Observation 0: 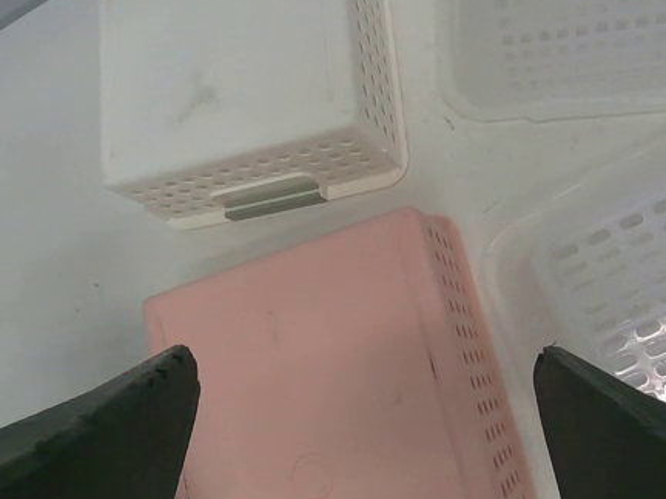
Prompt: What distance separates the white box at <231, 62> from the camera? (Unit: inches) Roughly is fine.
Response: 16 inches

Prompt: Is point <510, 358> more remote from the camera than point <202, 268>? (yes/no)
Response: no

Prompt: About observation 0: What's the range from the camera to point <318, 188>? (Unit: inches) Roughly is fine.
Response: 17 inches

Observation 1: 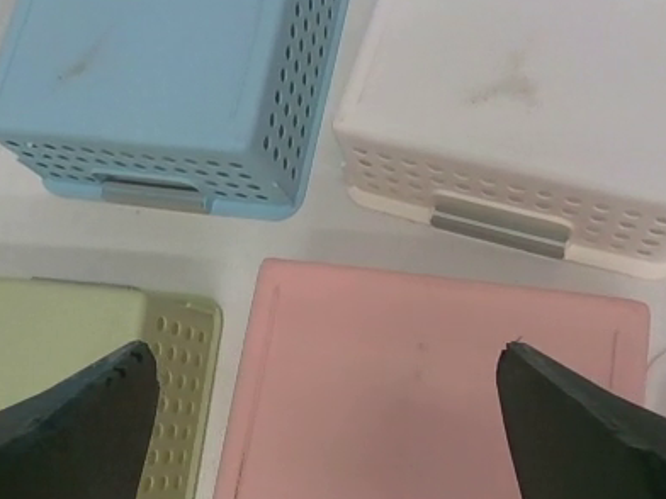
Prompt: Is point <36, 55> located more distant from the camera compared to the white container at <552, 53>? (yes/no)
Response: yes

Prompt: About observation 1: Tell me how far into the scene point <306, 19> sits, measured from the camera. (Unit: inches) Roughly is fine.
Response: 17 inches

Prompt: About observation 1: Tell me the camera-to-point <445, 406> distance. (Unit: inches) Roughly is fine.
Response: 12 inches

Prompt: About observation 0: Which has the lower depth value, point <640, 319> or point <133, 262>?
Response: point <640, 319>

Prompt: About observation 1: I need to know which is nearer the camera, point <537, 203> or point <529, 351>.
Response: point <529, 351>

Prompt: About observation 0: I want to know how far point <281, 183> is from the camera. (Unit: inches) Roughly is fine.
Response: 17 inches

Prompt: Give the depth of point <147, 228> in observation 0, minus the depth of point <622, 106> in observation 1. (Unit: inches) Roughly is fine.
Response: 7 inches

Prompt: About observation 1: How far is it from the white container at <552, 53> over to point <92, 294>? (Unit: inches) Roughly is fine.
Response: 11 inches

